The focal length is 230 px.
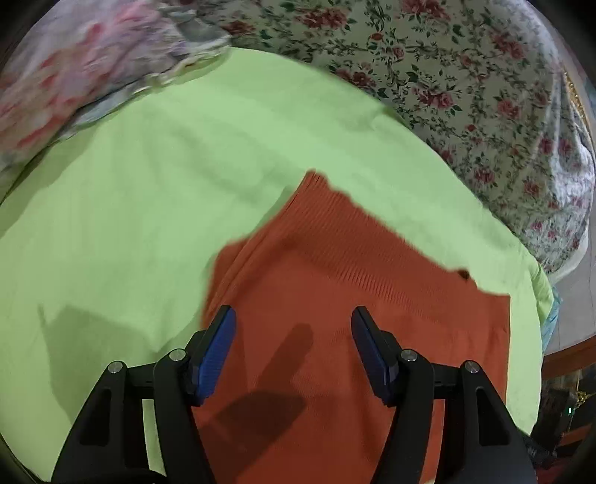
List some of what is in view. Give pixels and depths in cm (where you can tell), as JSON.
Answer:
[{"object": "pinkish crumpled fabric", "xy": [75, 75]}, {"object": "floral cover", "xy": [466, 75]}, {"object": "sheet", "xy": [149, 186], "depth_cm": 14.5}]

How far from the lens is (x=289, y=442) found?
12.2cm

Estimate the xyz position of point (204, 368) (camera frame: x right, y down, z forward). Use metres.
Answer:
(-0.031, 0.041, 0.068)

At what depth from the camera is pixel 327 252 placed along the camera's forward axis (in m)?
0.167

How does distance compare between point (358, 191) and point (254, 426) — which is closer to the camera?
point (254, 426)

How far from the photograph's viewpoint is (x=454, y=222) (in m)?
0.263

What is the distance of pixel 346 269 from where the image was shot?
6.78 inches

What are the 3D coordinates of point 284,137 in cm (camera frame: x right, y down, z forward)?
(-0.8, -10.3, 19.1)

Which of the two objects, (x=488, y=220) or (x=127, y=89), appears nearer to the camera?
(x=127, y=89)

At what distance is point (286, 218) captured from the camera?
0.153m

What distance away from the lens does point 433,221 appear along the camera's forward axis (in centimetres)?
24.4

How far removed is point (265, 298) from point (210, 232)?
2.36 inches

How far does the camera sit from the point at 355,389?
149 mm

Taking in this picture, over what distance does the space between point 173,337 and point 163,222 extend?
0.079 meters

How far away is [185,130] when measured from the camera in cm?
16.1

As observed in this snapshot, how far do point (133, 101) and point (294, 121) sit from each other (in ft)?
0.541

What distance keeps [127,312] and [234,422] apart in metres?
0.098

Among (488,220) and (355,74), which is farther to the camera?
(488,220)
